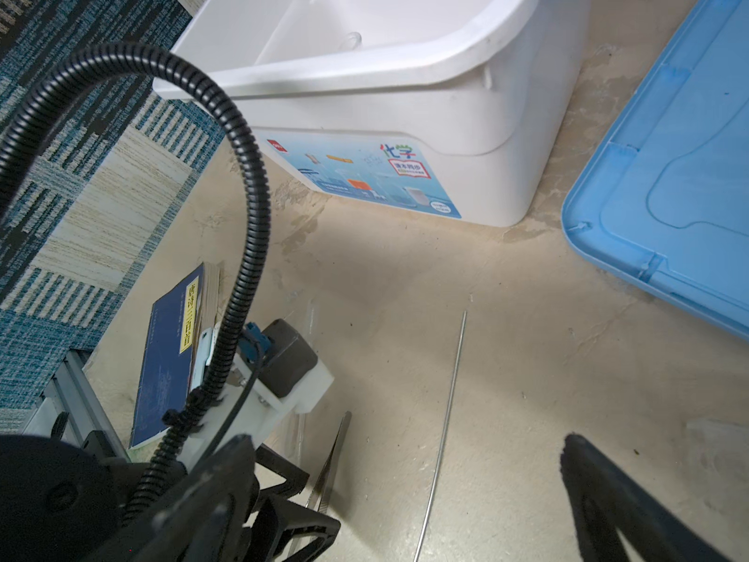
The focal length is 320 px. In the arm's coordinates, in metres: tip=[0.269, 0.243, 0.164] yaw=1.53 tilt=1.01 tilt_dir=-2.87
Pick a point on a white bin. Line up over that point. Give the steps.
White bin: pixel (405, 102)
Going straight down, the gripper lands at: (501, 452)
Error right in the picture ≈ 0.001 m
Error up in the picture ≈ 0.147 m
Picture right, in the arm's axes = (cos(yaw), sin(yaw)) = (cos(1.53), sin(1.53)) = (0.041, 0.999)
Picture up, in the arm's axes = (-sin(yaw), cos(yaw)) = (-0.999, 0.041)
Move = error right × picture right + error up × picture up = 0.001 × (0.041, 0.999) + 0.147 × (-0.999, 0.041) = (-0.147, 0.007) m
New position = tip + move = (0.269, 0.243) + (-0.147, 0.007) = (0.122, 0.250) m
Distance to move = √((-0.147)² + 0.007²) = 0.147 m
Lined up already (within 0.02 m)? 0.147 ≥ 0.02, so no
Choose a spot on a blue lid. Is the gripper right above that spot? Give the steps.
Blue lid: pixel (714, 205)
Going straight down, the gripper lands at: (501, 452)
Error right in the picture ≈ 0.158 m
Error up in the picture ≈ 0.134 m
Picture right, in the arm's axes = (cos(yaw), sin(yaw)) = (cos(1.53), sin(1.53)) = (0.041, 0.999)
Picture up, in the arm's axes = (-sin(yaw), cos(yaw)) = (-0.999, 0.041)
Move = error right × picture right + error up × picture up = 0.158 × (0.041, 0.999) + 0.134 × (-0.999, 0.041) = (-0.127, 0.163) m
New position = tip + move = (0.269, 0.243) + (-0.127, 0.163) = (0.142, 0.406) m
Distance to move = √((-0.127)² + 0.163²) = 0.207 m
Lined up (within 0.02 m)? 0.207 ≥ 0.02, so no
